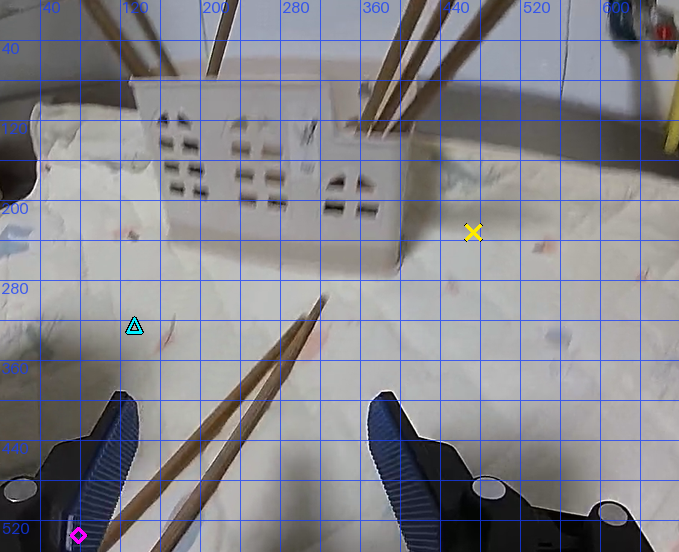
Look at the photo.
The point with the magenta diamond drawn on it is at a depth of 60 mm.
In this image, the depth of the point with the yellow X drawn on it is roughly 378 mm.
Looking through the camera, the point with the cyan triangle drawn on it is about 288 mm away.
